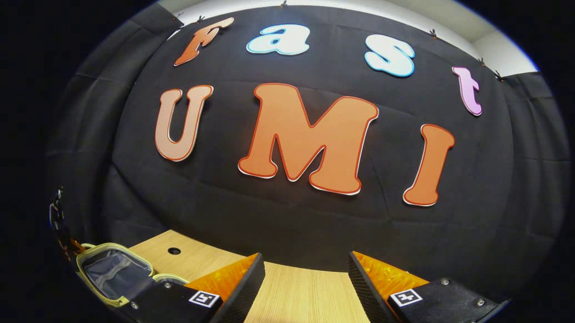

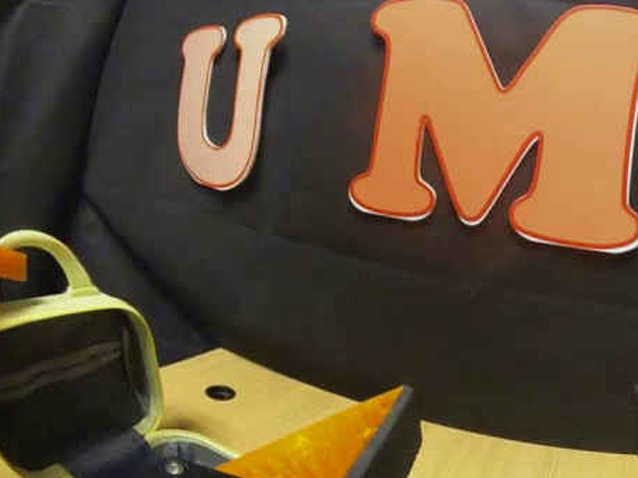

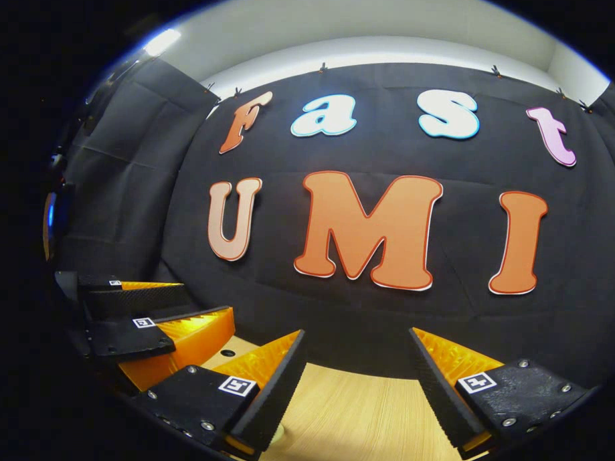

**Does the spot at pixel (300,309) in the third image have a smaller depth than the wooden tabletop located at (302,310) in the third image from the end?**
no

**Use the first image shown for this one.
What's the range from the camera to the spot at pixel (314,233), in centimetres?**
49.1 cm

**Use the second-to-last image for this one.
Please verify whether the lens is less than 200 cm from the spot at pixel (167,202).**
yes

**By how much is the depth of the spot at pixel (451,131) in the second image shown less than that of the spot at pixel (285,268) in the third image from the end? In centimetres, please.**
7.4 cm

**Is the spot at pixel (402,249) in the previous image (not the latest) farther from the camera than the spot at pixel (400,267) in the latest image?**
yes

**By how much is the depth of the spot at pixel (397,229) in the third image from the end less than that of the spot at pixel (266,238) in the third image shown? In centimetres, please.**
16.0 cm

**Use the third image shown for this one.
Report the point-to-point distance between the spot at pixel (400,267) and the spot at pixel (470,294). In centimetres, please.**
19.2 cm

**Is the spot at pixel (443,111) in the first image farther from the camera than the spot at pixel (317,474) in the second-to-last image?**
yes

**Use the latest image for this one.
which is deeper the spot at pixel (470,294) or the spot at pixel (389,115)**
the spot at pixel (389,115)

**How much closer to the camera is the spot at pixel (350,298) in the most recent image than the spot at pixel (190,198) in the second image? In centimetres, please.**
25.9 cm

